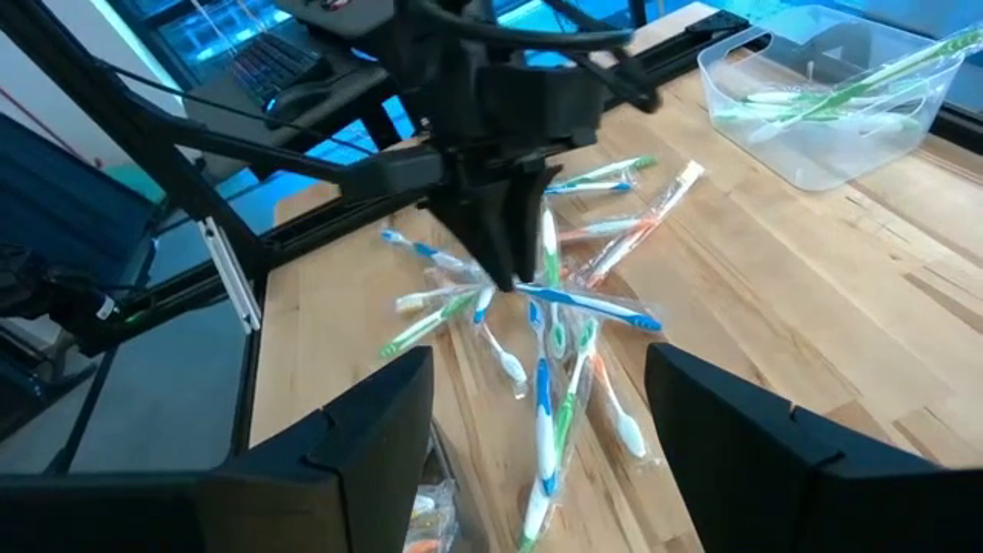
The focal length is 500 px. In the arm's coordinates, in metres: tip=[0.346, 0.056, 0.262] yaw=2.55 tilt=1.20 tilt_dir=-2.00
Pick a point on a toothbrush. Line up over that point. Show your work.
Toothbrush: pixel (435, 320)
Where the gripper would land: below the image
Gap right in the image: about -0.181 m
Gap up in the image: about 0.264 m
Image right, in the arm's axes = (cos(yaw), sin(yaw)) = (cos(2.55), sin(2.55)) = (-0.830, 0.558)
Image up, in the arm's axes = (-sin(yaw), cos(yaw)) = (-0.558, -0.830)
Move = gap right * image right + gap up * image up = -0.181 * (-0.830, 0.558) + 0.264 * (-0.558, -0.830) = (0.003, -0.320) m
New position = tip + move = (0.346, 0.056) + (0.003, -0.320) = (0.349, -0.264) m
Distance to move = sqrt(0.003^2 + (-0.320)^2) = 0.320 m
Lined up to begin with (within 0.02 m)? 0.320 >= 0.02, so no
